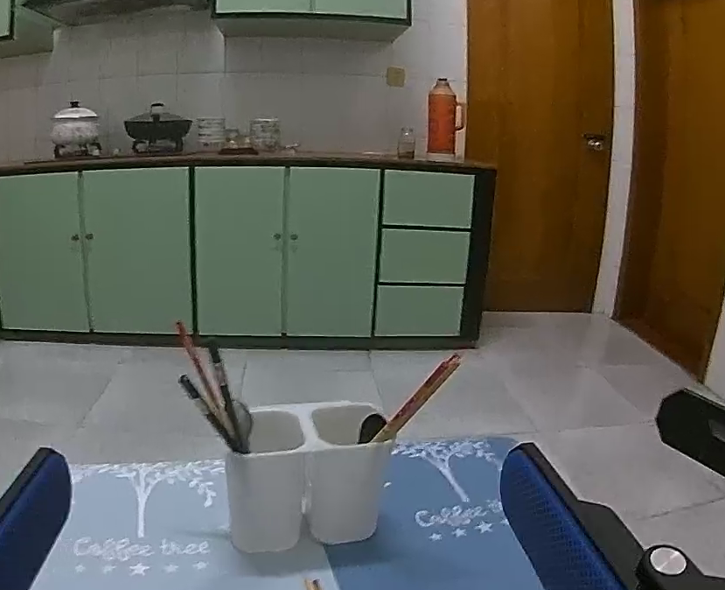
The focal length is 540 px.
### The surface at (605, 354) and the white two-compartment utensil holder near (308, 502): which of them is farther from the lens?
surface at (605, 354)

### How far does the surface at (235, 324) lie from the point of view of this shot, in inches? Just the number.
85.0

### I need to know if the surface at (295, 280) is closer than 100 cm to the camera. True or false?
false

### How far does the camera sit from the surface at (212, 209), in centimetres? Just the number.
200.5

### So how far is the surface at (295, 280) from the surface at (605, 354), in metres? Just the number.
1.489

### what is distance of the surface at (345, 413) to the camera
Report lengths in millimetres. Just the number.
505

